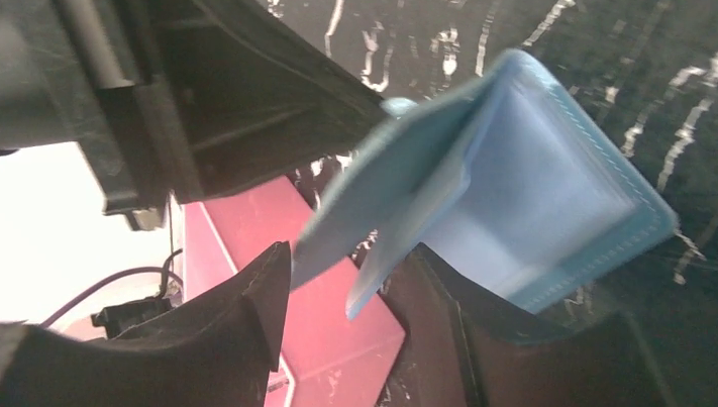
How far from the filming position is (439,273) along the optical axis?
0.355 feet

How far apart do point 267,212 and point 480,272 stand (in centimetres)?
15.7

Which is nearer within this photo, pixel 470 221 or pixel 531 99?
pixel 531 99

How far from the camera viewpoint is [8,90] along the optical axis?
116 millimetres

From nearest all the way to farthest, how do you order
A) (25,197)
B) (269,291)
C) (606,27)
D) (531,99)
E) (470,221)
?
1. (269,291)
2. (606,27)
3. (531,99)
4. (470,221)
5. (25,197)

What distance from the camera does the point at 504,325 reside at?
2.91 inches

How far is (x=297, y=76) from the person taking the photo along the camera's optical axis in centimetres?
14.9

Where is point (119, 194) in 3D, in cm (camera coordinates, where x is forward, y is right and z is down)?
(13.2, -7.3, -0.3)

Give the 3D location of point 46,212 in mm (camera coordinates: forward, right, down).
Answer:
(622, -452, 13)

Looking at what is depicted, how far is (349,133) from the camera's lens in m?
0.17

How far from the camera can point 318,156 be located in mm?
173

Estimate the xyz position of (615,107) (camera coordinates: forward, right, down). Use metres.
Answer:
(0.136, 0.080, -0.030)

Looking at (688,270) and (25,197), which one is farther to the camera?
(25,197)

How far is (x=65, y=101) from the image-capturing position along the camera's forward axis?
0.11 metres

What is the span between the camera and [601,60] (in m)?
0.14

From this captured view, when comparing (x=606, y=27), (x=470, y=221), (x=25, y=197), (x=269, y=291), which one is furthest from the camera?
(x=25, y=197)

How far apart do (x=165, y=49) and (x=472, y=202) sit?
0.13 metres

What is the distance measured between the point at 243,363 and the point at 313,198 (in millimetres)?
226

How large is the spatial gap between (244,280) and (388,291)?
6.21 inches

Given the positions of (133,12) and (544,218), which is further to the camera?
(544,218)

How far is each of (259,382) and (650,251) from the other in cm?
12.1

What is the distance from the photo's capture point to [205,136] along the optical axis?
0.14m

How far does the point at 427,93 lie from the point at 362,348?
0.430 ft
